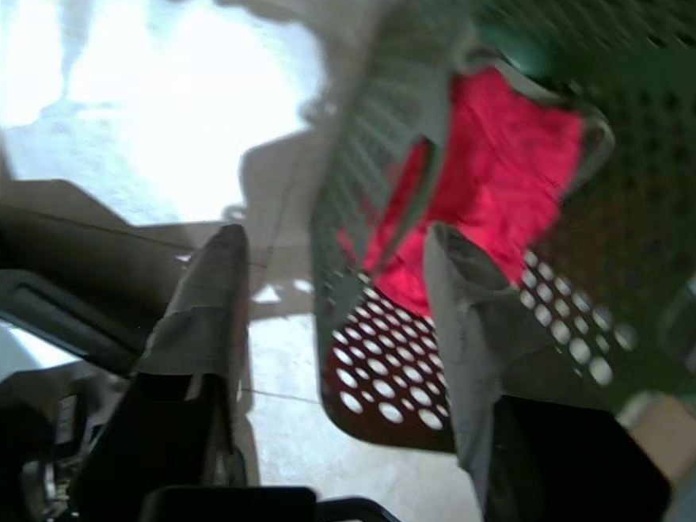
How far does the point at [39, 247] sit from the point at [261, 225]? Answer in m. 0.265 m
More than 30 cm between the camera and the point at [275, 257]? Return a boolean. True
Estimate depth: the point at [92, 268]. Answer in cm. 59.0 cm
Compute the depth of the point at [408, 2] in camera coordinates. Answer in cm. 54.7 cm
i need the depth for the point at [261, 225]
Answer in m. 0.620 m
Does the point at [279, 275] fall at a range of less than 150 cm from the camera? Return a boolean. True
